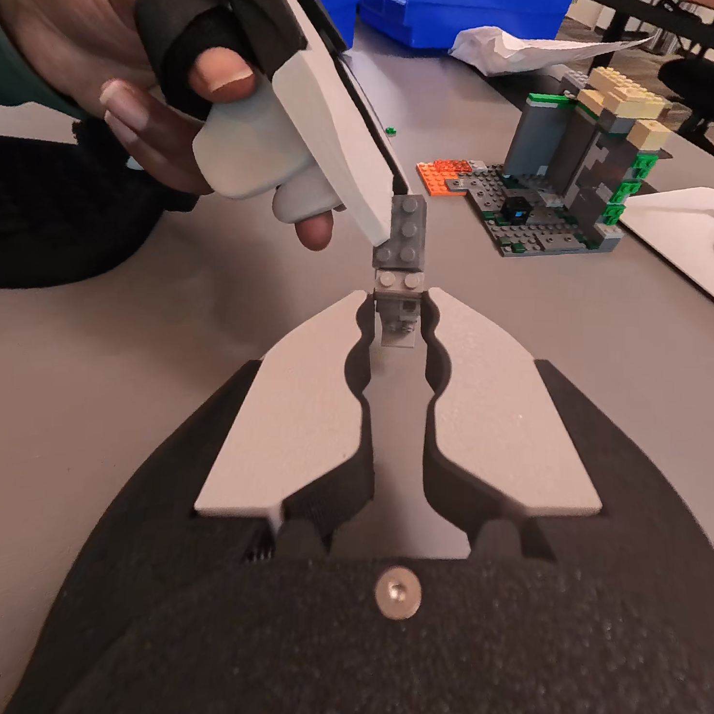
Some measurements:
(1) is the spot at (x=261, y=180) nearer to camera compared to the spot at (x=51, y=277)
Solution: yes
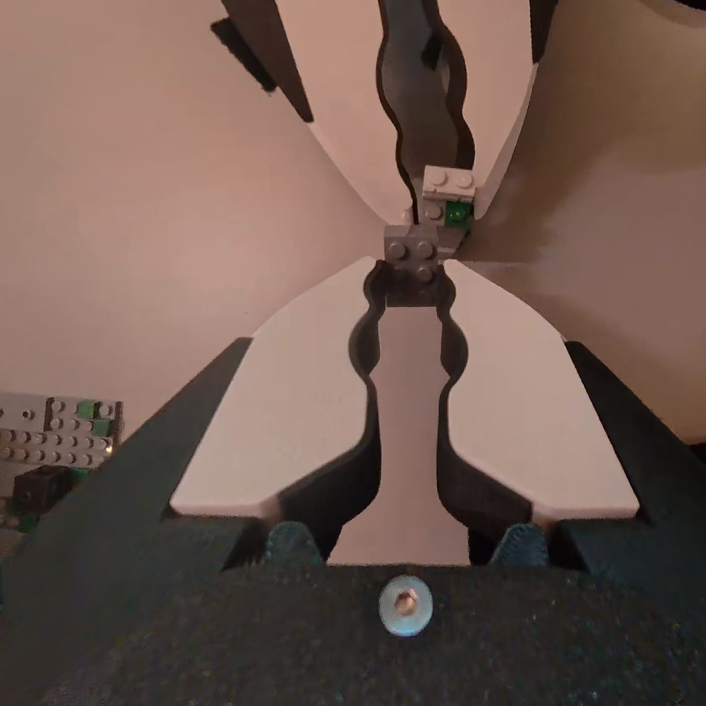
(2) is the spot at (x=211, y=356) nearer to camera compared to the spot at (x=621, y=477)
Solution: no
